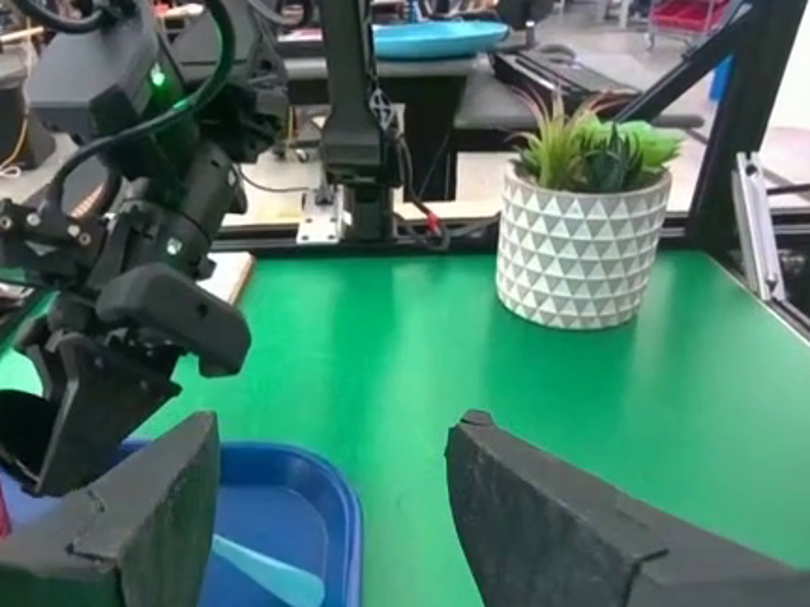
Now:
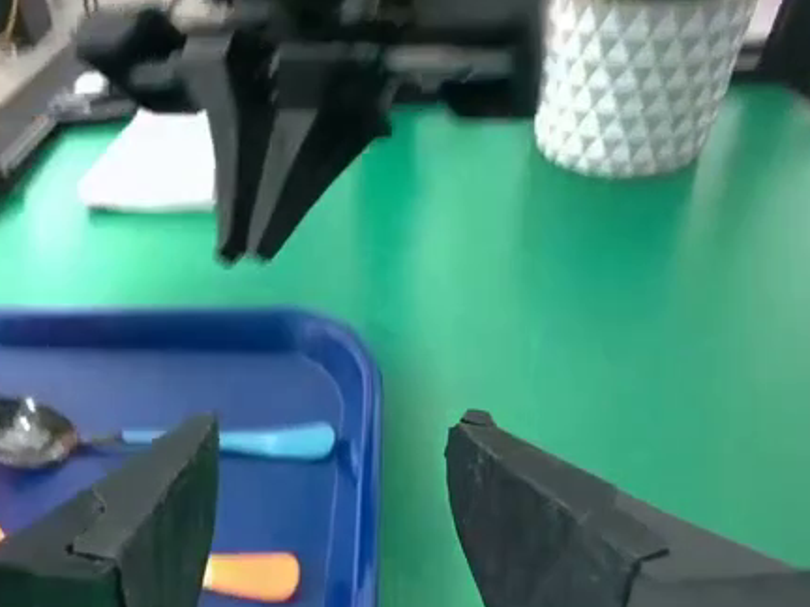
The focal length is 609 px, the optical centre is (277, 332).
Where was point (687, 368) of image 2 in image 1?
hidden
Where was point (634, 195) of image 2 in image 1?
[583, 344]
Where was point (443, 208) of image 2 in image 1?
[417, 352]
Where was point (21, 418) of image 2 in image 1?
hidden
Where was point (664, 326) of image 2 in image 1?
[611, 467]
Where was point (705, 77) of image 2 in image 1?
[634, 251]
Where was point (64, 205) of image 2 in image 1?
hidden
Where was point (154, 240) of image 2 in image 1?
hidden
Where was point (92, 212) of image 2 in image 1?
hidden
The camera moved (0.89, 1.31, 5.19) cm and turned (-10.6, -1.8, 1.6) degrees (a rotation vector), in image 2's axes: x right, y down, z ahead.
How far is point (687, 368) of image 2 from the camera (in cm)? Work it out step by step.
Match in image 1: hidden, so can't triangulate
Estimated depth ≈ 34.7 cm
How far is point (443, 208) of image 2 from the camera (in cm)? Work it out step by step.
Match in image 1: (417, 352)
Lens distortion: small
Corrected for the turn = (417, 352) rotated by (10.6, 1.8, -1.6) degrees = (438, 234)
Disparity in y = 234 − 208 = 26 px
Pixels from centre = 234 − 332 = -98 px
Depth = (focal length × move down − pixels from centre × move ahead) ÷ disparity = (609 × 1.31 − (-98) × 5.19) ÷ 26 = (797.79 − (-508.62)) ÷ 26 = 1306.41 ÷ 26 = 50.2 cm
